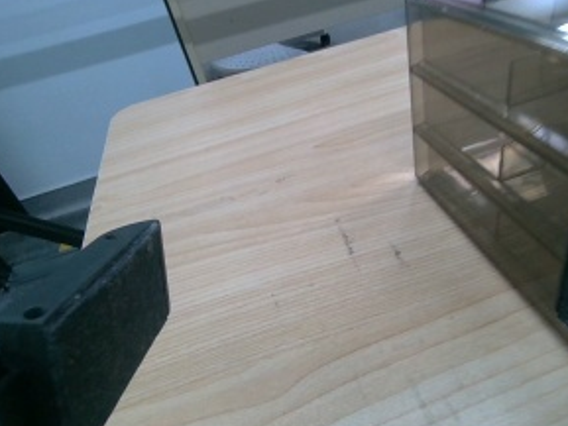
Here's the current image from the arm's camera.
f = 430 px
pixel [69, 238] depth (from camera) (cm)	119
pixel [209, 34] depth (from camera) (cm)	130
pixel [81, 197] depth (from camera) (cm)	142
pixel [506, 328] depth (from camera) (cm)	16
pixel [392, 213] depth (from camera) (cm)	23
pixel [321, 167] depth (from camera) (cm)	28
